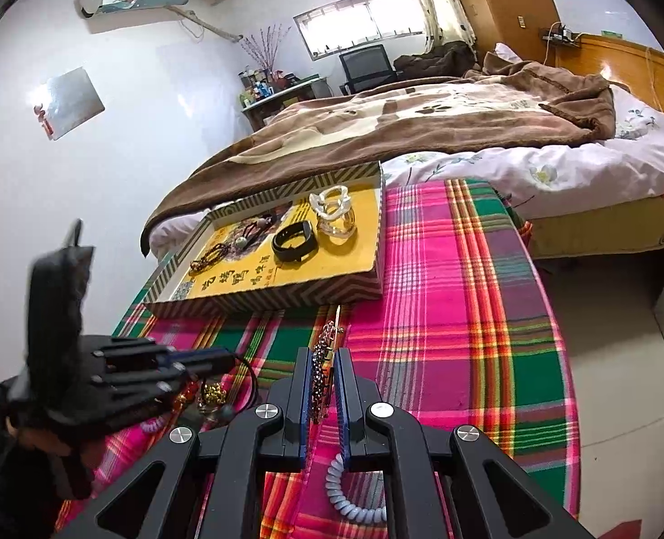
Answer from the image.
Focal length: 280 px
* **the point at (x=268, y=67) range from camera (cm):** 219.2
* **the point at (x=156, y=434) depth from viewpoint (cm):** 19.4
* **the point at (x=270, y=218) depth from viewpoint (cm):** 41.6
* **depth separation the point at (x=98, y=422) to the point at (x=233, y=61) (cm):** 198.2
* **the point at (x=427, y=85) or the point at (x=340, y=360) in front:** point at (x=340, y=360)
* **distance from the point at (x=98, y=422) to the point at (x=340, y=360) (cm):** 13.1
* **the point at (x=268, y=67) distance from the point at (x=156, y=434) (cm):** 299.5
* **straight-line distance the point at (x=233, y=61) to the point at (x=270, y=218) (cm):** 274.1
